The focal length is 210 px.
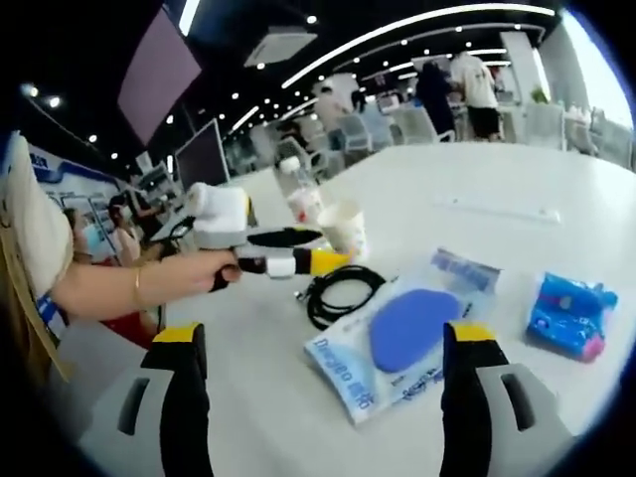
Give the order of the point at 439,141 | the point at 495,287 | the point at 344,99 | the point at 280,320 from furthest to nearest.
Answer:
the point at 344,99 > the point at 439,141 > the point at 280,320 > the point at 495,287

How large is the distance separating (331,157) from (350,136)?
1.331 feet

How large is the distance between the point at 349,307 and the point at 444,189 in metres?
0.368

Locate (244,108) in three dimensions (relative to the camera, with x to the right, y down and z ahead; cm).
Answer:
(-182.5, -296.9, 410.4)

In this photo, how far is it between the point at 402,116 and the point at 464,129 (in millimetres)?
777

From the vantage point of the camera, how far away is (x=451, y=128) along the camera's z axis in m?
1.799

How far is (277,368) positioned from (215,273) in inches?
5.41

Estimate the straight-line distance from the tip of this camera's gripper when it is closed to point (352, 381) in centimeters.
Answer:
8.1

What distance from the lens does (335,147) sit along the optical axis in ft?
10.191

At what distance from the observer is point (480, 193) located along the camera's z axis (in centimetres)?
35.3

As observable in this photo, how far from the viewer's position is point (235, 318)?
0.304 m

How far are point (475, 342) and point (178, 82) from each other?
2.542ft

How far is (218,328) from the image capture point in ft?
0.965

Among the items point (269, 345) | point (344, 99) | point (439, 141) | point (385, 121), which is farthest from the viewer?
point (344, 99)

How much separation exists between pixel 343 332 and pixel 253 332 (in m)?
0.139

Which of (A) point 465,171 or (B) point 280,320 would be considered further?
(A) point 465,171

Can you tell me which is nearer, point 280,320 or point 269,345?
point 269,345

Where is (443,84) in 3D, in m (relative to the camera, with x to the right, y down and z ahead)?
(1.354, -1.668, 1.613)

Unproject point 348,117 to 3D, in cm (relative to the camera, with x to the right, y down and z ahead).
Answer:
(34.9, -156.2, 250.3)

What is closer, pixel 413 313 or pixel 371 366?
pixel 371 366

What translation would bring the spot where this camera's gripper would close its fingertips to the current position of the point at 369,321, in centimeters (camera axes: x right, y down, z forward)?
(4.0, 4.0, 8.6)

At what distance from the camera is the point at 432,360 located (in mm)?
151

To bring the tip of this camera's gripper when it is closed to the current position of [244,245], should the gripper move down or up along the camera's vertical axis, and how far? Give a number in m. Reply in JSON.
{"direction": "up", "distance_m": 0.042}

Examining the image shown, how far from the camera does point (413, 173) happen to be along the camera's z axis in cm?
57.4

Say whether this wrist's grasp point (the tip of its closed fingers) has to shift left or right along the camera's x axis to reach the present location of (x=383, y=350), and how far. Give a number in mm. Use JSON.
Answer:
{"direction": "right", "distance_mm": 47}

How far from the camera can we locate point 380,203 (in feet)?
1.564

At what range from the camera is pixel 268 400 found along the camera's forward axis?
16.9 cm
